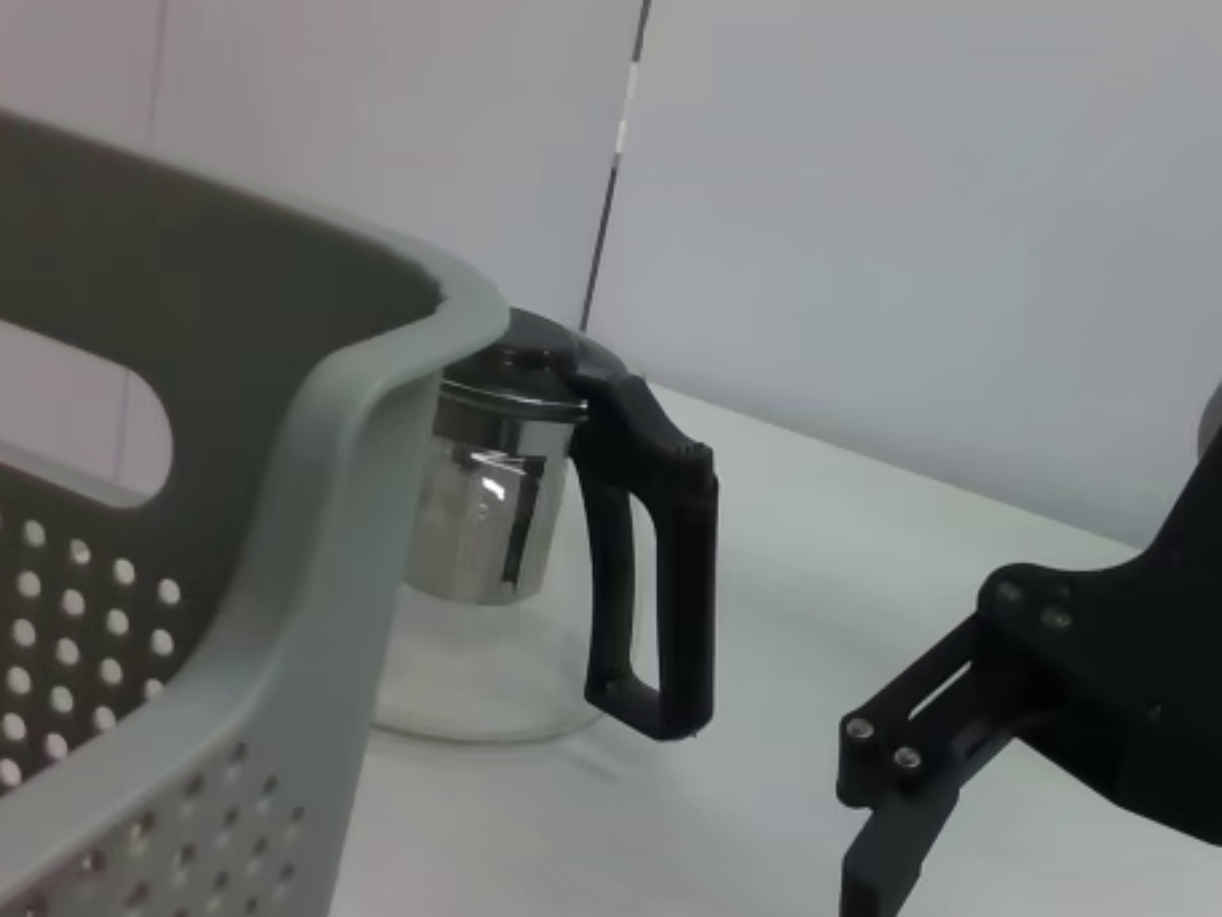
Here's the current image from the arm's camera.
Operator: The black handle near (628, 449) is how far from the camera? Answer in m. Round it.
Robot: 0.47 m.
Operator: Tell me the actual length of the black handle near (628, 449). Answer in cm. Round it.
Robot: 11 cm.
